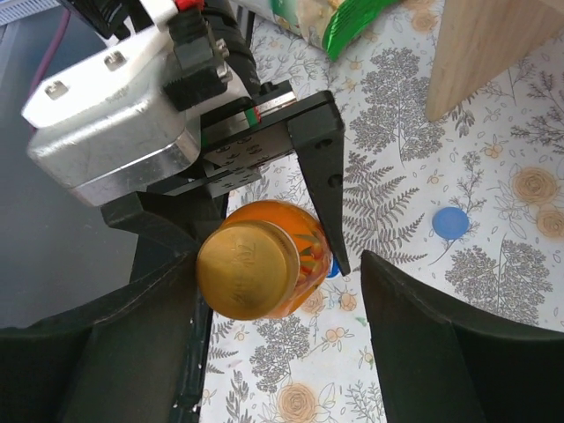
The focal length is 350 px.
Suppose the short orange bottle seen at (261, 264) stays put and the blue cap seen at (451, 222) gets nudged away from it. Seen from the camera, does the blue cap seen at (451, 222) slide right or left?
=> right
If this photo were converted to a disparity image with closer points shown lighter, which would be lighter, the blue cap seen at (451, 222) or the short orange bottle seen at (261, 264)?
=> the short orange bottle
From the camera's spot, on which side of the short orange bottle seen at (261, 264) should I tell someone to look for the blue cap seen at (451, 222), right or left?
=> right
